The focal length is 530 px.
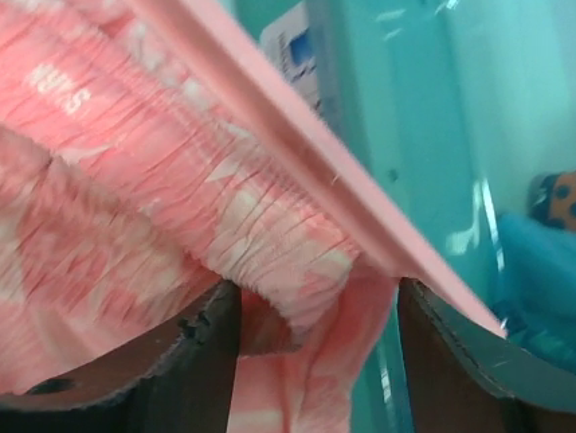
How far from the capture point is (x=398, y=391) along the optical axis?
6.57 inches

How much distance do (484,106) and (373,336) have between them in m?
0.284

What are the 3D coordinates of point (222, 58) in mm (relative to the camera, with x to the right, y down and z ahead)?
(-15, -36, 122)

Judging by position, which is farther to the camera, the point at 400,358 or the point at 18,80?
the point at 400,358

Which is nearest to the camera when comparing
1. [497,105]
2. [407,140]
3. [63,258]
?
[63,258]

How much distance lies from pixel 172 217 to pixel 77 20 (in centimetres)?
5.2

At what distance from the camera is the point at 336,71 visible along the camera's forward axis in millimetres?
178

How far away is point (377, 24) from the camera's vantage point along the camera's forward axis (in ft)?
1.043

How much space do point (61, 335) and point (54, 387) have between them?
0.091m

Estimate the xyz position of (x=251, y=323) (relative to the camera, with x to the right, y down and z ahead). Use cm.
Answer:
(-1.0, 3.1, 15.3)

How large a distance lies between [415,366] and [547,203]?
33.0cm

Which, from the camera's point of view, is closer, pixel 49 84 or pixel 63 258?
pixel 49 84

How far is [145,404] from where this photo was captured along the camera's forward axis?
73 mm

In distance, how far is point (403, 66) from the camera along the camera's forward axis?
32.9cm

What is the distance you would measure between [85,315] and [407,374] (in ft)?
0.316

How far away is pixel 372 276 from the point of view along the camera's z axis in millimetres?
150

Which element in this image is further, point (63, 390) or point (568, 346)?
point (568, 346)

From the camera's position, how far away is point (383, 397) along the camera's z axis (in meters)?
0.167

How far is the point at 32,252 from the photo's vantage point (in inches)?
6.18

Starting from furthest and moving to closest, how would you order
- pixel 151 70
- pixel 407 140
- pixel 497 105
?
pixel 497 105 → pixel 407 140 → pixel 151 70

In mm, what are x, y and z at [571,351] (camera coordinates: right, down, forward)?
(192, 91, 342)

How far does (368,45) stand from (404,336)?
0.218m

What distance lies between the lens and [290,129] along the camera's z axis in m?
0.126
